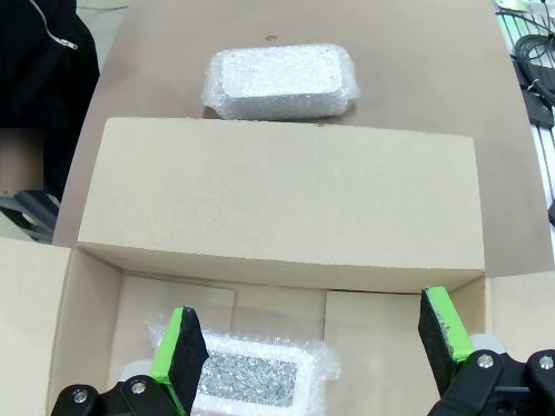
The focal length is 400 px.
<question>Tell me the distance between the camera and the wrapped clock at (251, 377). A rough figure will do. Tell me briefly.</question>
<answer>Looks like 13 in.</answer>
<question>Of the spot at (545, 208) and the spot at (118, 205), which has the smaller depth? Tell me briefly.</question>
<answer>Going with the spot at (118, 205).</answer>
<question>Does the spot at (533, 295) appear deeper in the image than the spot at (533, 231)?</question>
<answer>No</answer>
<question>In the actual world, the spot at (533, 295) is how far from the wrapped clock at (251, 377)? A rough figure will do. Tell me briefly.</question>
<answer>My estimate is 10 in.</answer>
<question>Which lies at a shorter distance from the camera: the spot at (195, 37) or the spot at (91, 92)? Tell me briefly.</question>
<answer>I'd say the spot at (195, 37).</answer>
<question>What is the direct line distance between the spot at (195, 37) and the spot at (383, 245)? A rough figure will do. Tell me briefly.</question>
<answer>Somewhere around 16 in.</answer>
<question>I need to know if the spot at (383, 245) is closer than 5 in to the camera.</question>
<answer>No</answer>
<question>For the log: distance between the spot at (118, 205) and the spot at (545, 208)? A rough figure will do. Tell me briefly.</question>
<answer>Estimated: 19 in.</answer>
